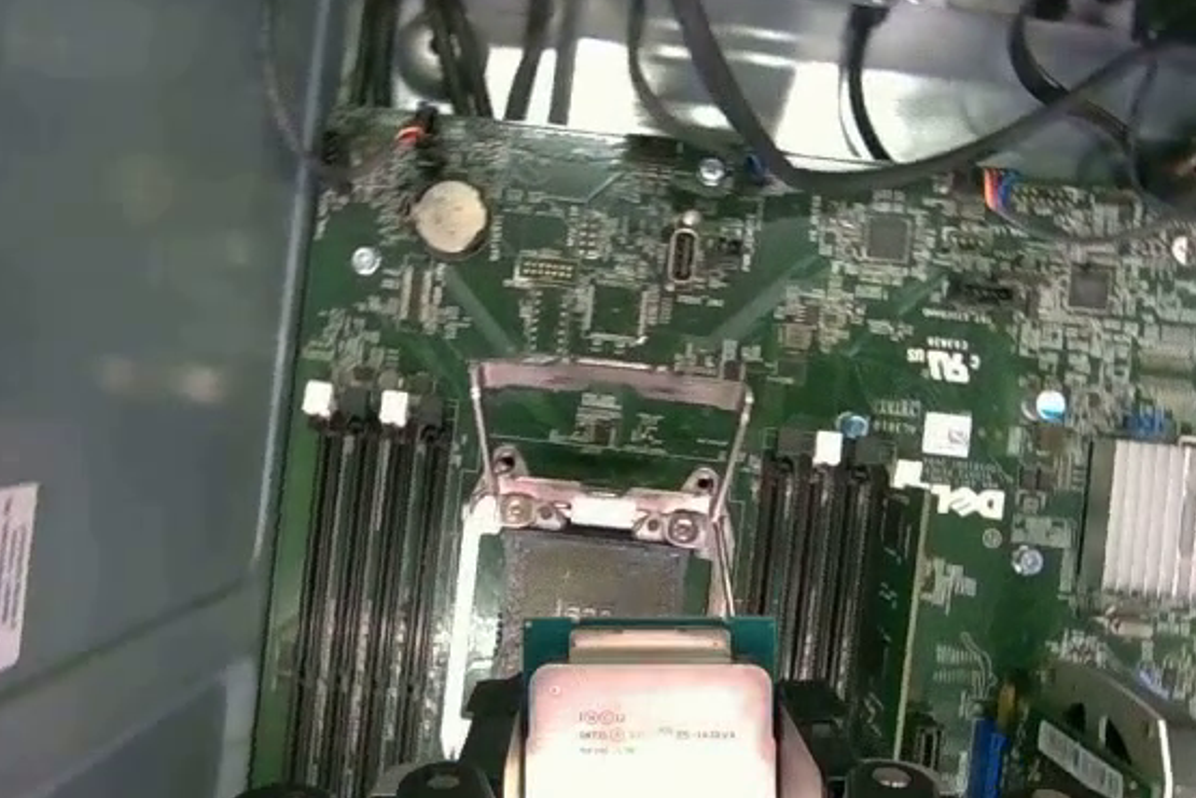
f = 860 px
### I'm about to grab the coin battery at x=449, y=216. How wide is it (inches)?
Roughly 0.8 inches

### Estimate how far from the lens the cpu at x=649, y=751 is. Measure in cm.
Roughly 14.2 centimeters

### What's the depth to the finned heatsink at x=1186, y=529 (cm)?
Roughly 23.1 centimeters

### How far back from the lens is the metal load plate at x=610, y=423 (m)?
Roughly 0.243 meters

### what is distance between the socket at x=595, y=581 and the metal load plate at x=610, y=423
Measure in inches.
Roughly 1.7 inches

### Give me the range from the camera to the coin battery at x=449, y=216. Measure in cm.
Roughly 23.8 centimeters

